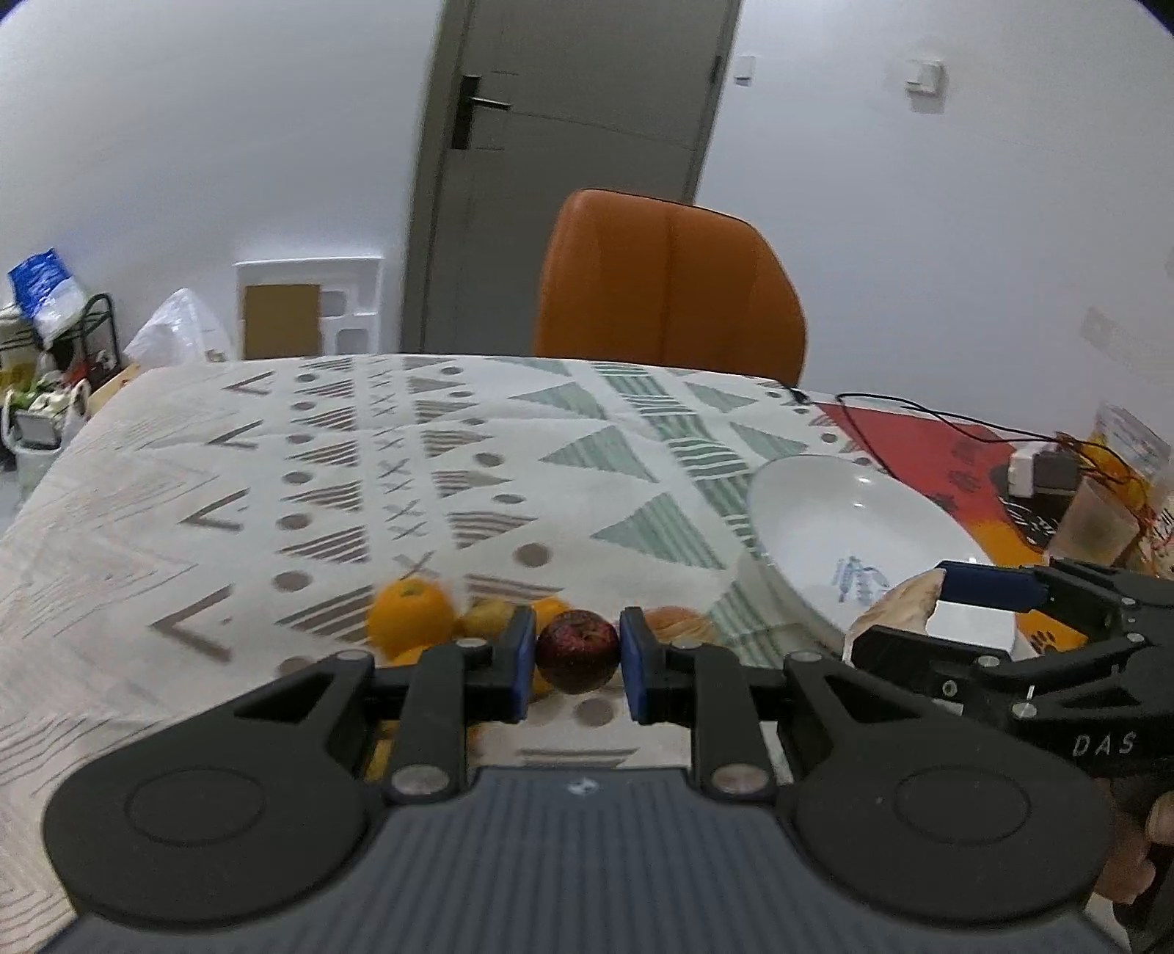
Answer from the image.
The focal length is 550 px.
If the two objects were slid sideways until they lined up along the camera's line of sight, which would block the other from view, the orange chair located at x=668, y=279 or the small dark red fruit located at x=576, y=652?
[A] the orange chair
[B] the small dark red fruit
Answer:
B
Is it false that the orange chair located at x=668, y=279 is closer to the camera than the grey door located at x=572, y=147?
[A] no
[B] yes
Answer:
A
